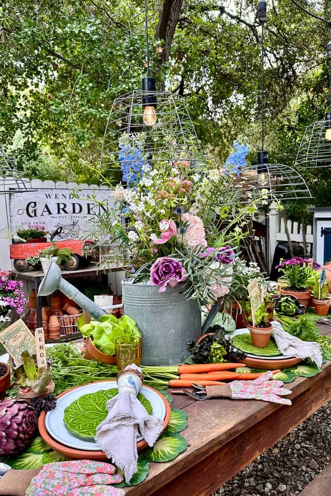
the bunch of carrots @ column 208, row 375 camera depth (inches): 60.0
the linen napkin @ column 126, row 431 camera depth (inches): 46.3
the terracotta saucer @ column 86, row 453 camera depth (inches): 45.5
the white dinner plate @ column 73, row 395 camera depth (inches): 54.5
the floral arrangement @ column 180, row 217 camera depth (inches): 62.9
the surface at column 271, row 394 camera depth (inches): 56.2
